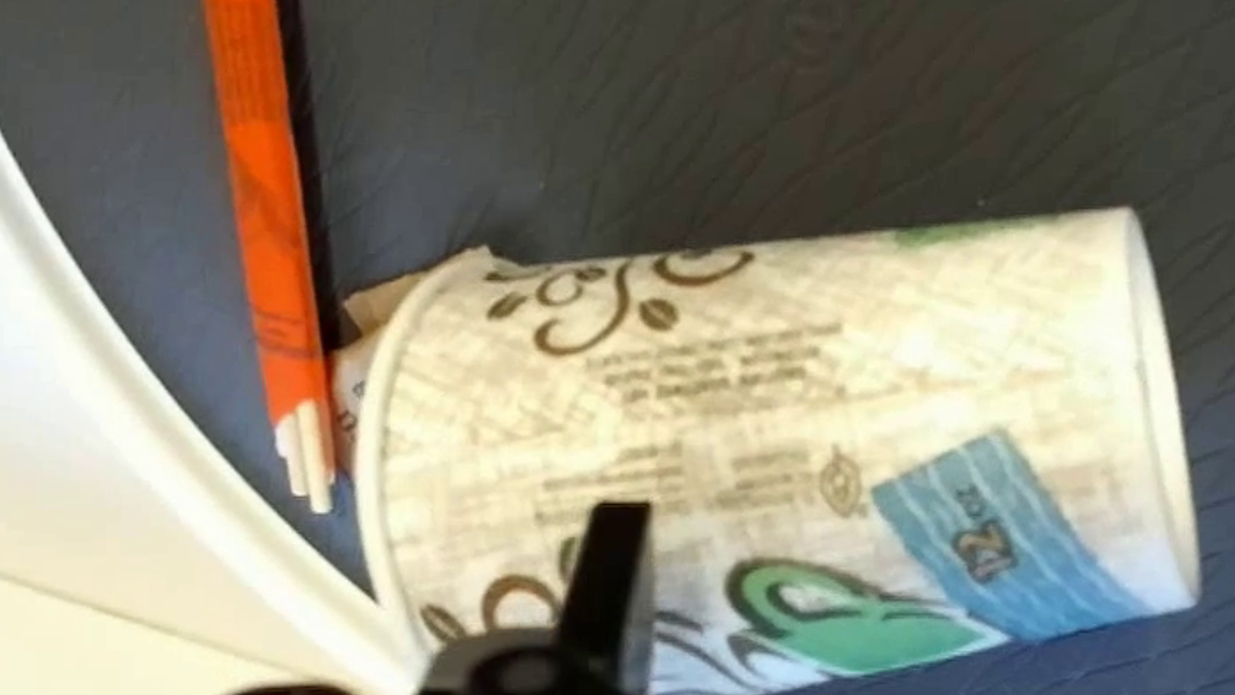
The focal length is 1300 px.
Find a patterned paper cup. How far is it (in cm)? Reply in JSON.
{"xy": [875, 403], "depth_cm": 17.6}
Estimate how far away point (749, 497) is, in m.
0.18
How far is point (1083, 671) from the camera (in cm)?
26.4
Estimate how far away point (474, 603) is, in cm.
19.1
